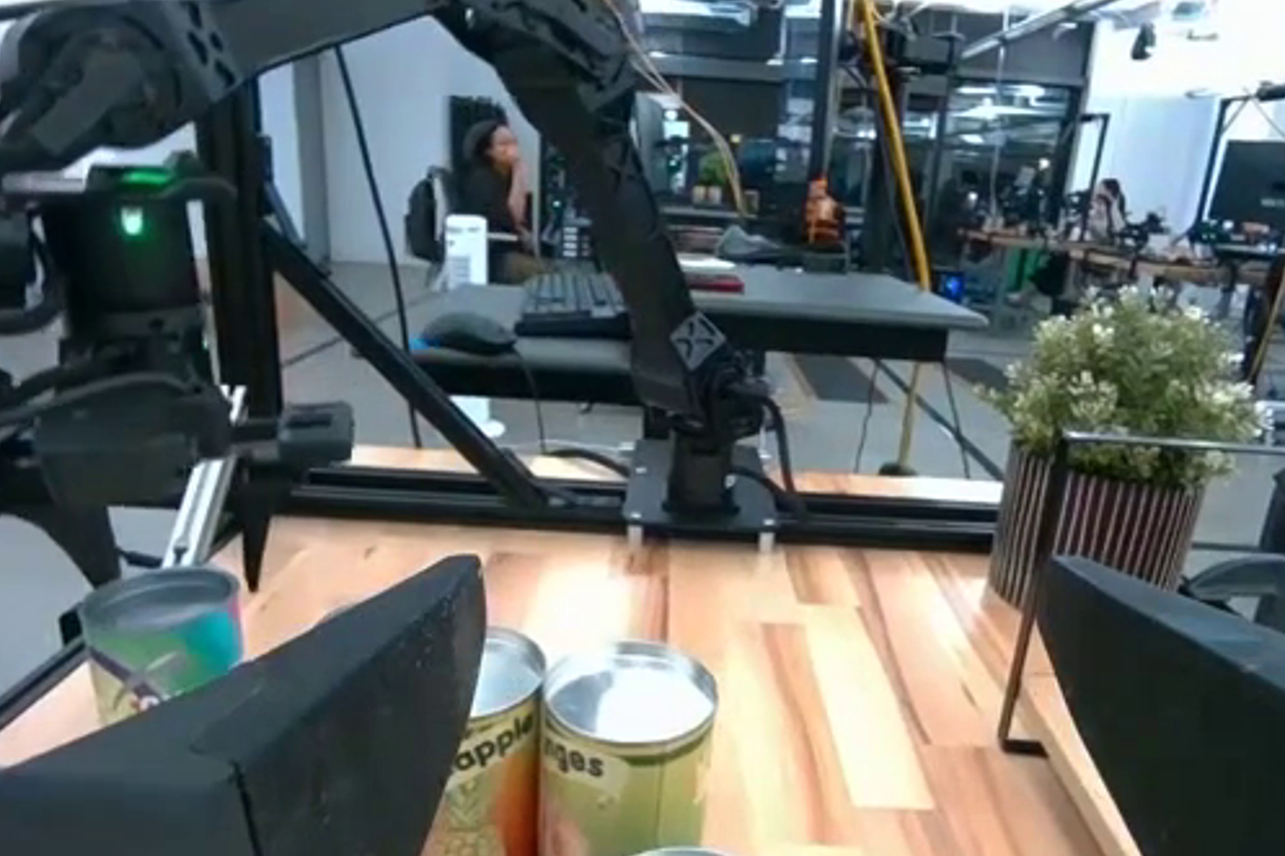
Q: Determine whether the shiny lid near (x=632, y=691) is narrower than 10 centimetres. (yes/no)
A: Yes
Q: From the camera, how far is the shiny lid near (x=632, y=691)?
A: 32.3 centimetres
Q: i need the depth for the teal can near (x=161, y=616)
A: 38.2 centimetres
